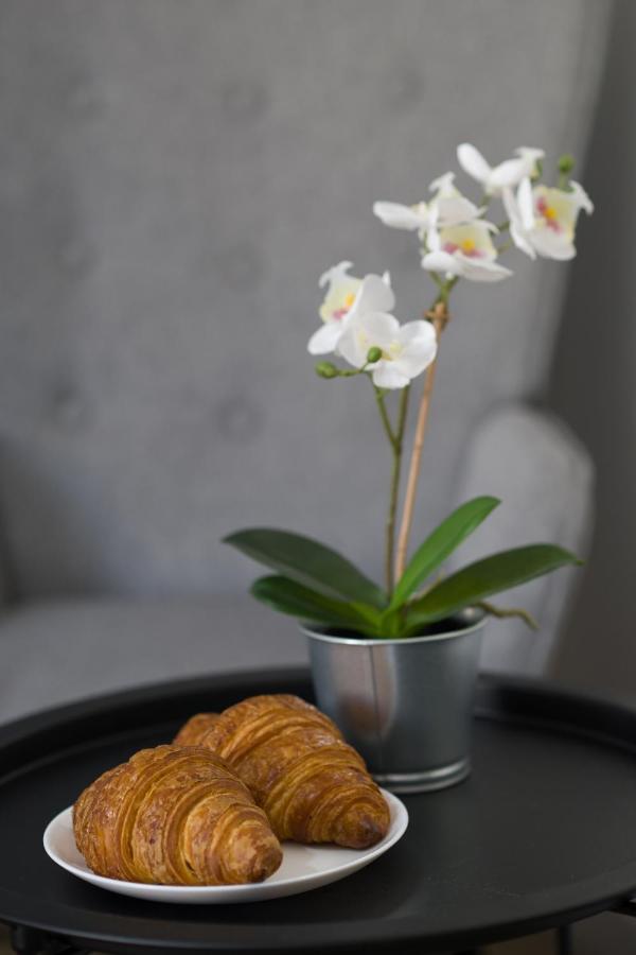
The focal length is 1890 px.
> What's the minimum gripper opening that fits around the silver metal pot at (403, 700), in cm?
It measures about 12 cm.
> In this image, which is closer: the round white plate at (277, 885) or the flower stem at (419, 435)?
The closer one is the round white plate.
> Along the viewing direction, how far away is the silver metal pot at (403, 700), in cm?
Somewhere near 119 cm.
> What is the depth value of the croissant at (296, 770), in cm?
It's roughly 106 cm from the lens.
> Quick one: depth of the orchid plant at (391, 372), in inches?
Close to 45 in.
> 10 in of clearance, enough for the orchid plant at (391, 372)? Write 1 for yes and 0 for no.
1
